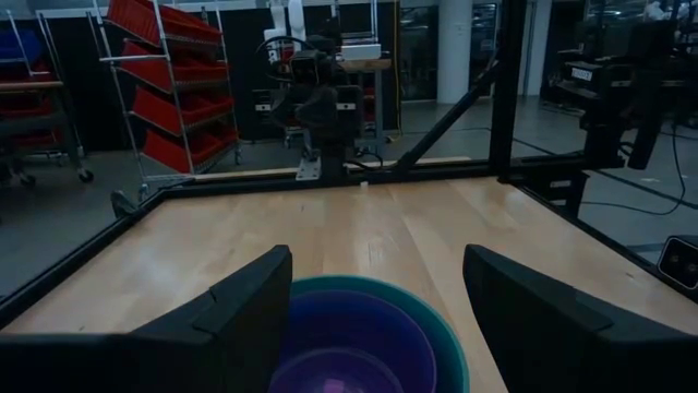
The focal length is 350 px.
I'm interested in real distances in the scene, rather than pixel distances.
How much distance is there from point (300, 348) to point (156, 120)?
283.4 centimetres

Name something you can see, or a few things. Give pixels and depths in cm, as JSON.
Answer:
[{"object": "purple bowl", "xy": [347, 348], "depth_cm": 24.4}]

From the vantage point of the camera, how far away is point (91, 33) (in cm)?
367.7

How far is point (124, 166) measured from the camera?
12.266 ft

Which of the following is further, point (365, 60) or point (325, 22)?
point (325, 22)

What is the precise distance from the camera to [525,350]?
78mm

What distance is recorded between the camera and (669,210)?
2073mm

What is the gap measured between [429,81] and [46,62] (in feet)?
14.786

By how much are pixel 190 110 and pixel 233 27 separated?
1.310 m

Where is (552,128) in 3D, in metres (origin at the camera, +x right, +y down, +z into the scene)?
(2.179, -0.772, 3.803)

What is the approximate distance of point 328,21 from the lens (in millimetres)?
3606

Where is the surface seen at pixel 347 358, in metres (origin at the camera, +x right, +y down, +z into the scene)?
(-0.003, 0.109, 0.242)

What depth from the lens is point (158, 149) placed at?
8.927 ft

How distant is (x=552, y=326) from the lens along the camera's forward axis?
6.9 cm

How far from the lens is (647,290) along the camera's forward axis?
1.206ft

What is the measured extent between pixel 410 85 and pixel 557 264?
4.874 meters

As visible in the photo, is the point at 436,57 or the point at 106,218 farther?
the point at 436,57

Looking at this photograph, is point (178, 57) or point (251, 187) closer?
point (251, 187)
